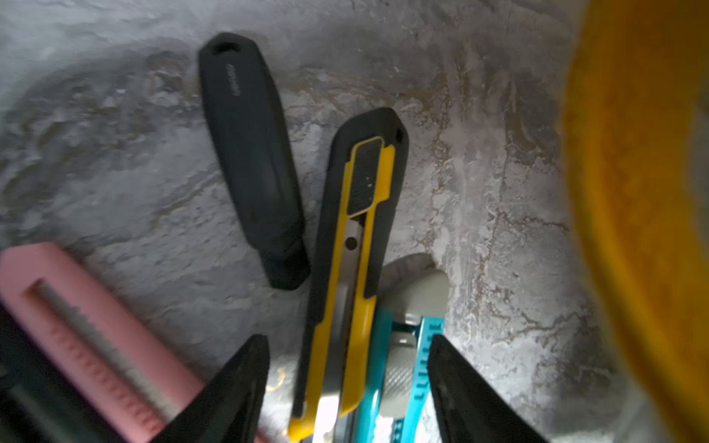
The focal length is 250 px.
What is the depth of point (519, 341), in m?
0.132
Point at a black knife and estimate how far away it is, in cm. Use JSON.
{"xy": [249, 153], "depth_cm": 10.4}
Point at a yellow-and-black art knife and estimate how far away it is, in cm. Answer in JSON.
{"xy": [357, 215], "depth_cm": 10.5}
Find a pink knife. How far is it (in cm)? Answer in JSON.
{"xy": [87, 326], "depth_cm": 10.0}
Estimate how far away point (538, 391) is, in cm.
13.2
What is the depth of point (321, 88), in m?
0.125
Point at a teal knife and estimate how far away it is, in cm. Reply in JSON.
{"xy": [403, 364], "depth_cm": 10.8}
